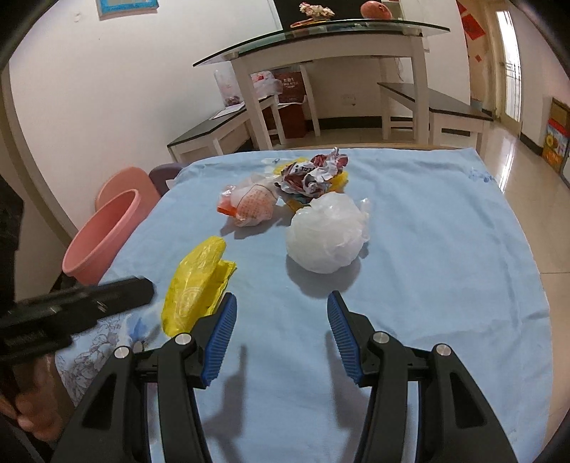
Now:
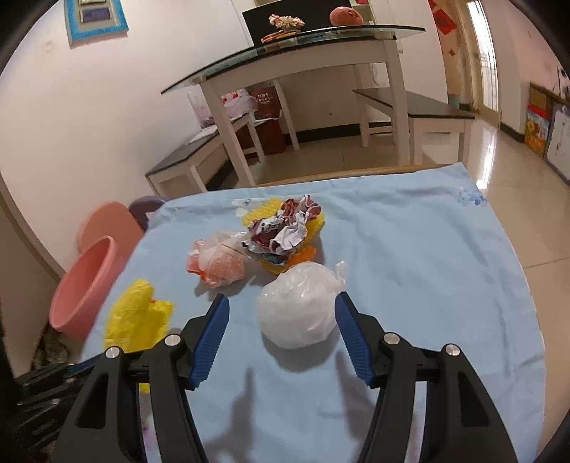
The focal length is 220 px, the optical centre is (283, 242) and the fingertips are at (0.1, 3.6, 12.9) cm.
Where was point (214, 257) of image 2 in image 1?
[247, 194]
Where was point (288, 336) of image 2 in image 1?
[315, 254]
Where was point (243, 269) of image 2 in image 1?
[272, 210]
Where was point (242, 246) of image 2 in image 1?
[275, 186]
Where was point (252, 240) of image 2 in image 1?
[285, 180]
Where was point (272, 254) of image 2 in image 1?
[301, 195]
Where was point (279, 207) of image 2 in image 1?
[308, 161]
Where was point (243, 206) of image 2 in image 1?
[272, 164]
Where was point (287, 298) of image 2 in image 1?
[318, 218]
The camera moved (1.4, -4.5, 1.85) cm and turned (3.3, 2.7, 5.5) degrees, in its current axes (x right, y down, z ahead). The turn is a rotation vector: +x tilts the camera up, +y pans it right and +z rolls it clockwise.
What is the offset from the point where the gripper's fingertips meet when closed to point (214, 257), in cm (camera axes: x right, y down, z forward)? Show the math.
Match in image 1: (247, 194)
Lens distortion: small
Without the rotation = (247, 194) rotated by (-3.3, -2.7, -5.5) degrees = (233, 211)
Shift in y = 211 − 257 = -46 px
Pixels from centre = 211 − 242 = -31 px
Depth = (focal length × move down − pixels from centre × move ahead) / shift = (220 × (-4.5) − (-31) × 1.85) / (-46) = (-990 − (-57.35)) / (-46) = -932.65 / (-46) = 20.3 cm
Right of the camera ≈ -6.7 cm
Down from the camera ≈ 1.5 cm
From the fingertips = (right, down, depth) − fingertips = (-6.7, 1.5, 20.3) − (0.1, 3.6, 12.9) = (-6.8, -2.1, 7.4) cm
Between the fingers? no
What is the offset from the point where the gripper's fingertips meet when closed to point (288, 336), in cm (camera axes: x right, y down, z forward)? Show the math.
Match in image 1: (315, 254)
Lens distortion: too large to triangulate
Depth by eye ≈ 13.2 cm
Right of the camera ≈ 0.3 cm
Down from the camera ≈ 6.0 cm
From the fingertips = (right, down, depth) − fingertips = (0.3, 6.0, 13.2) − (0.1, 3.6, 12.9) = (0.2, 2.4, 0.3) cm
Between the fingers? no
